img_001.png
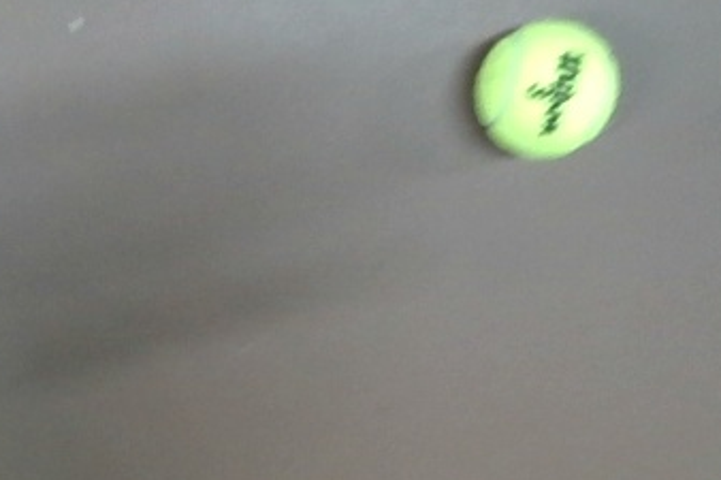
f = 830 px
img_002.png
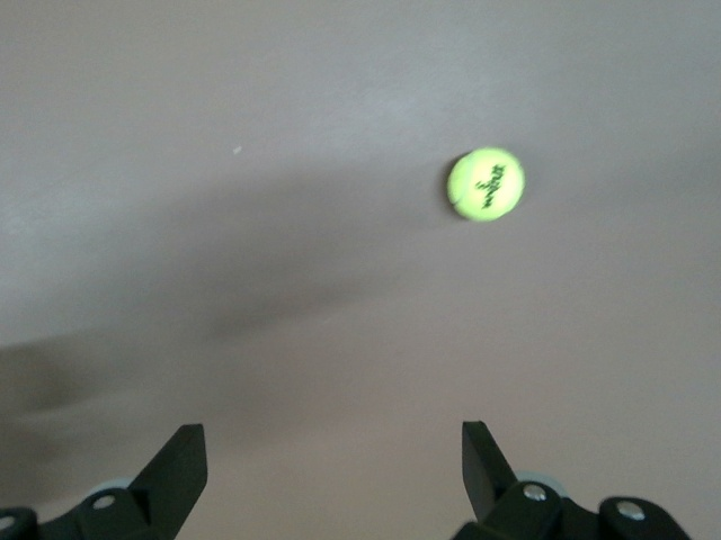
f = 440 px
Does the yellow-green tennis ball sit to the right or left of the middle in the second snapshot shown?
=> right
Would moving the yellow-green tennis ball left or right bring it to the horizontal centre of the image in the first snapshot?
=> left
